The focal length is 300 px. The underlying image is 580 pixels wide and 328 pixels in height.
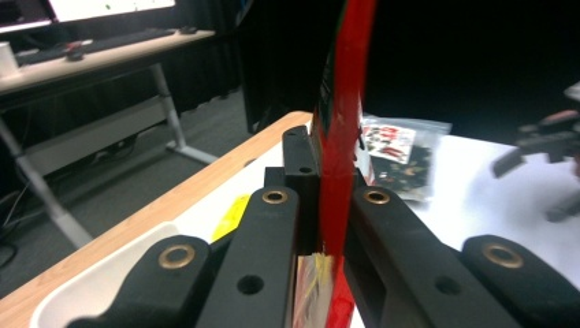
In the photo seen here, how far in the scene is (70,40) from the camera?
140.8 cm

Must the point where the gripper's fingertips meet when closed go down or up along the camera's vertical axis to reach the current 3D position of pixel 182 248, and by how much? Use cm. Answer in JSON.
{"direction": "down", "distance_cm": 2.2}

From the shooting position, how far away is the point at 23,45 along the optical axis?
123.4 cm

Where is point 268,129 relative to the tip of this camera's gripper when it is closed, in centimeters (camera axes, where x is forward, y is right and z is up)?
(58.4, -5.4, 7.7)

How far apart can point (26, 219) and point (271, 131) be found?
1.566 m

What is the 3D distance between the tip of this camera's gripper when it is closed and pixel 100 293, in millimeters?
259

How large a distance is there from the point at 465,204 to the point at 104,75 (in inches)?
46.79

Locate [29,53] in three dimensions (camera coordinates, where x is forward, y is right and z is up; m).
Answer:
(1.172, -1.036, 0.439)

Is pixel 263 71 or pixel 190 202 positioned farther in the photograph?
pixel 263 71

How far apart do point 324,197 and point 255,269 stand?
33 mm

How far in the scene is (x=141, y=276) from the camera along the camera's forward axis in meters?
0.055

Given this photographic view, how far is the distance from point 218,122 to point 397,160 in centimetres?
206.3

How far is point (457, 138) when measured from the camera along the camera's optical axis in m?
0.563

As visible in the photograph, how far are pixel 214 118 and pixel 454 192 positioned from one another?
221.6cm

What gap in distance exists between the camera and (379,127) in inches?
21.60

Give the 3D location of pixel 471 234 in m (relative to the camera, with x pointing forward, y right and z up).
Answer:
(0.365, 0.224, -0.087)

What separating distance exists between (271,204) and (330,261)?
0.023m

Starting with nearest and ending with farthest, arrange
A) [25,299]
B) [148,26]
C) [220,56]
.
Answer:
[25,299] < [148,26] < [220,56]

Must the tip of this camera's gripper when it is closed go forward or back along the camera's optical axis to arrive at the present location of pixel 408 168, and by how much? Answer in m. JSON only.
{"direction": "forward", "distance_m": 0.332}

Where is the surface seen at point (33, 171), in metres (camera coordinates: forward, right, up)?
(1.326, -1.156, -0.033)

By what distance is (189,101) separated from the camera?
100.49 inches

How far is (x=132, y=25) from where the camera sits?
164.0 cm

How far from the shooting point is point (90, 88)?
1.681 metres

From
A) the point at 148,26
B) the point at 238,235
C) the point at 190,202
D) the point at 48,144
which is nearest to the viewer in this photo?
the point at 238,235

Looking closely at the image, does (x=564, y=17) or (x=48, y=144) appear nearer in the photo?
(x=564, y=17)

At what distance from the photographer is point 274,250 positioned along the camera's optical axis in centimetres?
5.9

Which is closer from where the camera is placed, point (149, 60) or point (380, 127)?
point (380, 127)
